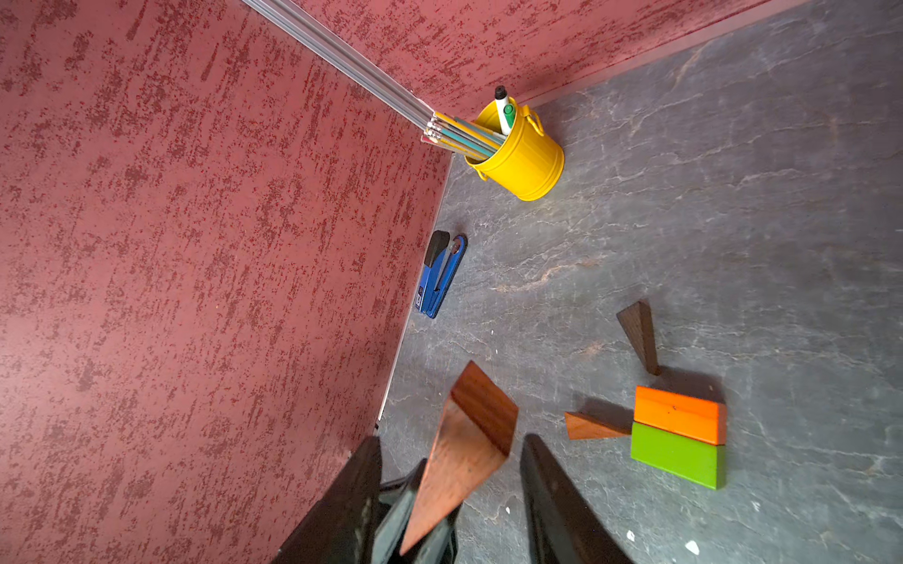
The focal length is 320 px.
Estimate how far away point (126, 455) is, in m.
0.49
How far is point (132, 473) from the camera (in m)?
0.50
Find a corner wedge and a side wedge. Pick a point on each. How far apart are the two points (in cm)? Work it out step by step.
Corner wedge: pixel (640, 338), depth: about 30.3 cm
Side wedge: pixel (592, 426), depth: about 31.4 cm
Offset across the image: about 9.4 cm
Depth offset = 31.4 - 30.3 = 1.1 cm
Straight-line distance = sqrt(offset across the image^2 + depth offset^2) = sqrt(9.4^2 + 1.1^2) = 9.5 cm
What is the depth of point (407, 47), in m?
0.56
